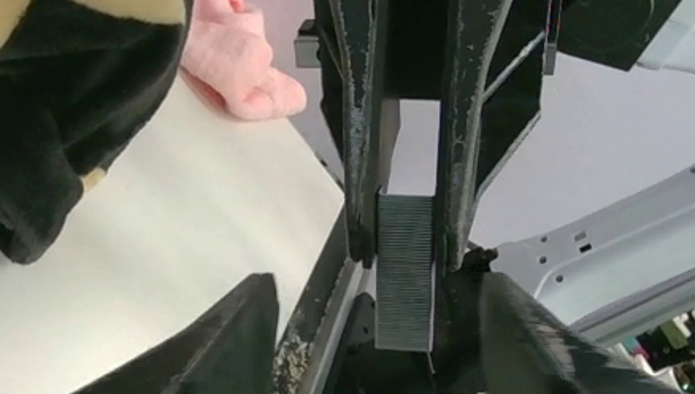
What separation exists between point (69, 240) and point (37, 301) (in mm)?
48

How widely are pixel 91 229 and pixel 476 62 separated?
1.056 feet

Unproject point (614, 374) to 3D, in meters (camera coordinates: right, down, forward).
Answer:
(0.035, 0.023, 0.088)

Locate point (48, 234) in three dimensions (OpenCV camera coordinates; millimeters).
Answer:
(-136, 17, 320)

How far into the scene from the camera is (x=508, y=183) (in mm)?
787

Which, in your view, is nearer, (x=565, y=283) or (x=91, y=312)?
(x=91, y=312)

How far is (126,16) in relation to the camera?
31.0cm

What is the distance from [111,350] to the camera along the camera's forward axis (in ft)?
1.230

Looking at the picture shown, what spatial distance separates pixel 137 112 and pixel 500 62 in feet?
0.726

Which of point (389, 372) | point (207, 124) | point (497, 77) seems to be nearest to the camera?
point (497, 77)

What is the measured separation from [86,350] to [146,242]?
96 mm

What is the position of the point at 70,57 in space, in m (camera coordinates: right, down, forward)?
(-0.123, -0.062, 0.312)

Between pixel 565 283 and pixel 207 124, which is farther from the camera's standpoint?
pixel 207 124

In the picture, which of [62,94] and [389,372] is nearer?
[62,94]

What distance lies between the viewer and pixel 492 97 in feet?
0.606

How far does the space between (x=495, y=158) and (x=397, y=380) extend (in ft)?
1.206

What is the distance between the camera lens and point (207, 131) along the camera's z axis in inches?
22.46

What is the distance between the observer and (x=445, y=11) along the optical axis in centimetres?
16.0

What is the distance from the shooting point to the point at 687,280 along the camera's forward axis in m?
0.760

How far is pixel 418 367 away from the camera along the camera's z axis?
1.659 ft

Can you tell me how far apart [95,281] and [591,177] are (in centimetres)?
56.4

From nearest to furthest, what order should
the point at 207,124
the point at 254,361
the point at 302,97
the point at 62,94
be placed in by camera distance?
the point at 254,361 < the point at 62,94 < the point at 207,124 < the point at 302,97

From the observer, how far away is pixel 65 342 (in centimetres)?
35.4
